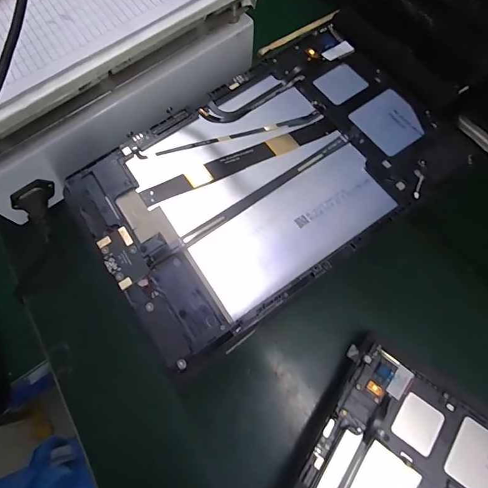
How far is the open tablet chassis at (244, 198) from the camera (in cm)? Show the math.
Endpoints: (118, 287), (416, 102)
Physical span: about 23.9 cm
Span in the image = sqrt((416 - 118)^2 + (287 - 102)^2) = 351 px
Focal length: about 360 px
Depth = focal length * physical span / span in the image = 360 * 23.9 / 351 = 24.5 cm
